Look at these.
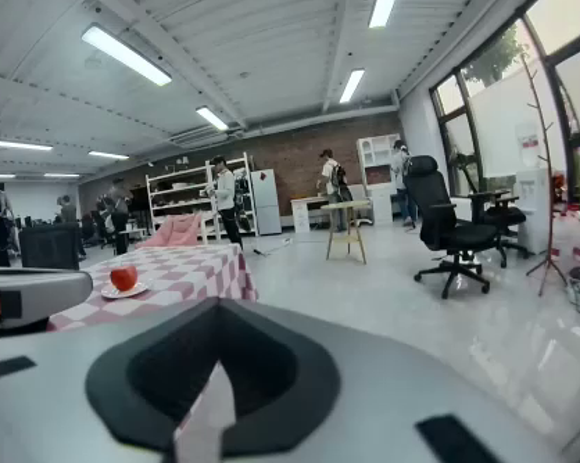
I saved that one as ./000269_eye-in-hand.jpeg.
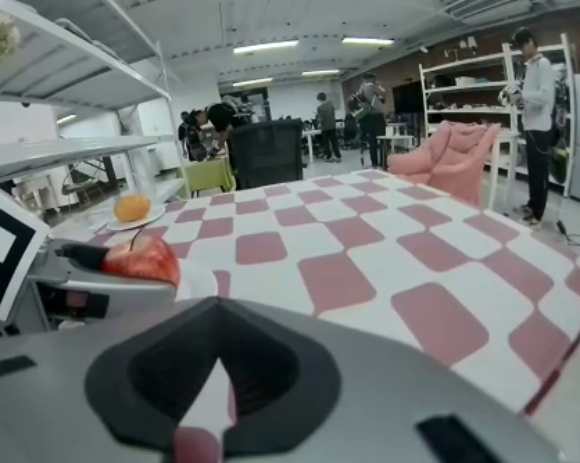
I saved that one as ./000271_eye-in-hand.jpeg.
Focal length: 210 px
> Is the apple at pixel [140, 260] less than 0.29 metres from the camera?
Yes.
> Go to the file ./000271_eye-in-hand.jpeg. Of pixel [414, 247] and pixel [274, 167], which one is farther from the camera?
Pixel [274, 167].
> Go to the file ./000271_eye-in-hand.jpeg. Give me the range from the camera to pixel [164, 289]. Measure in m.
0.15 metres.
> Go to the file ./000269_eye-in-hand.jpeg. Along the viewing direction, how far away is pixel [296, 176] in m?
4.99 metres.
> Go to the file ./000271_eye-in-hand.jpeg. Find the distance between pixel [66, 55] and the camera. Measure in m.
0.32 metres.
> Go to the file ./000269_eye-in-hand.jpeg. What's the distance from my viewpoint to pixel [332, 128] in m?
4.84 metres.
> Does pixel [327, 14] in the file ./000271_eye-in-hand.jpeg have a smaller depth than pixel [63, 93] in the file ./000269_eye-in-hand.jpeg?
No.
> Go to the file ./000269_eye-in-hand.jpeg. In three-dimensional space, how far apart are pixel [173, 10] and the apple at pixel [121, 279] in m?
2.33 metres.
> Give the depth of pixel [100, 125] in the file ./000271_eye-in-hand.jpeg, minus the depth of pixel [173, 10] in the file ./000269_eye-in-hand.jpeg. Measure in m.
1.74 metres.
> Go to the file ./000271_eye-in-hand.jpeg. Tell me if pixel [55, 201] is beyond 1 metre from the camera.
Yes.
